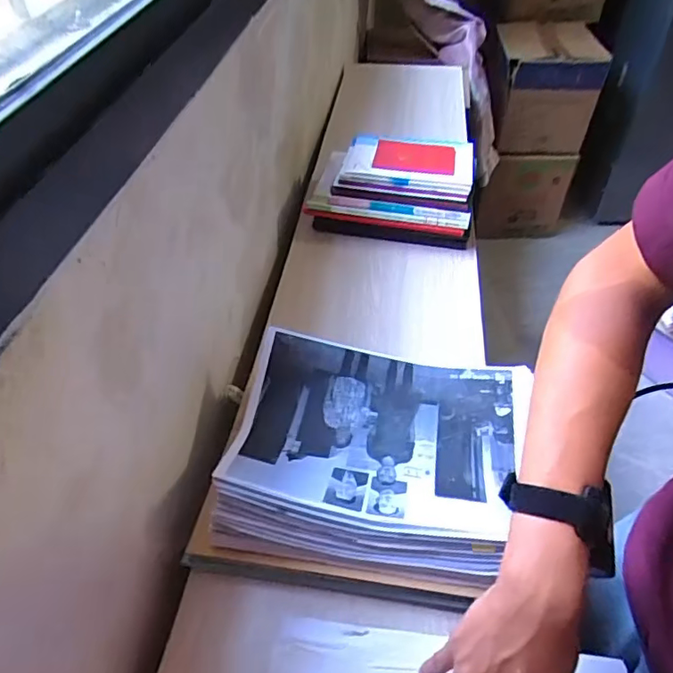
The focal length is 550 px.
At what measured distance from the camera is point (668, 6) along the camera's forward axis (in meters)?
1.738

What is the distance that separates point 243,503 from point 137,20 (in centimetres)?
40.7

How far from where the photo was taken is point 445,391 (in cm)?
60.2

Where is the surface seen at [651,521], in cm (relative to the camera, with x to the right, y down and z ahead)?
(30.0, 17.7, 52.4)

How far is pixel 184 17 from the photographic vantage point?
0.544 m

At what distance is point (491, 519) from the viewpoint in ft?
1.570

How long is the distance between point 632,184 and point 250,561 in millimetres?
2215

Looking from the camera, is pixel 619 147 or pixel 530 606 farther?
pixel 619 147

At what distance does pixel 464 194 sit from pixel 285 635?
64.2 centimetres

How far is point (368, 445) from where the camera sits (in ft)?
1.828

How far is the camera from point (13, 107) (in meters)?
0.317

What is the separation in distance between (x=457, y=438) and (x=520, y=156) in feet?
5.226

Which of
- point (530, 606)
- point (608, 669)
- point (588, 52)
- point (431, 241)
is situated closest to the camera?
point (530, 606)

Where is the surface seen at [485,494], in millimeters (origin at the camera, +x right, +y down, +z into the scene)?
(137, 145, 507)

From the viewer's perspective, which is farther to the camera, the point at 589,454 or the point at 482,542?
the point at 482,542

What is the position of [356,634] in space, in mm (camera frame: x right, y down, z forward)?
(17, 261, 481)

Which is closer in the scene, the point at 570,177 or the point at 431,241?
the point at 431,241

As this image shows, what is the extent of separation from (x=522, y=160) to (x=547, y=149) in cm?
9.8

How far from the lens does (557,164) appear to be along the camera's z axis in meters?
1.964

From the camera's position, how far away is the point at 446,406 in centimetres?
58.9

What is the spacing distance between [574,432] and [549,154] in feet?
5.870

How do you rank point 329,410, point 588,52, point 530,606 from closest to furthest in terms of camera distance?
point 530,606 → point 329,410 → point 588,52

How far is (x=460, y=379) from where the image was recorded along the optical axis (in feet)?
1.996
